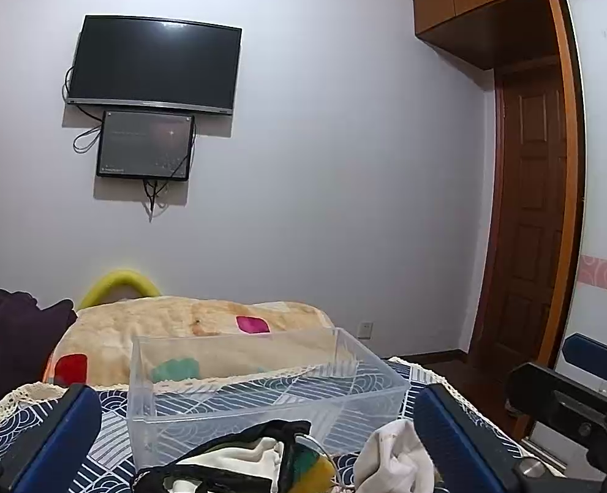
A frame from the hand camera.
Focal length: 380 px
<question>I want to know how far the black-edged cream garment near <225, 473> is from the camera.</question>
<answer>21.0 cm</answer>
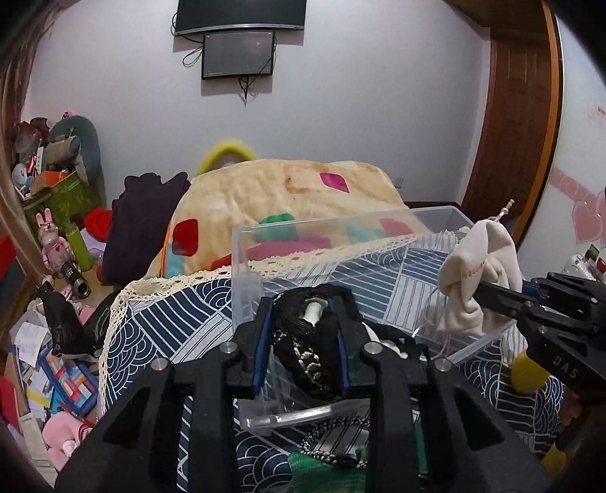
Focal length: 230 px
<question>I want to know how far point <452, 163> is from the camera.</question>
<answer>176.1 cm</answer>
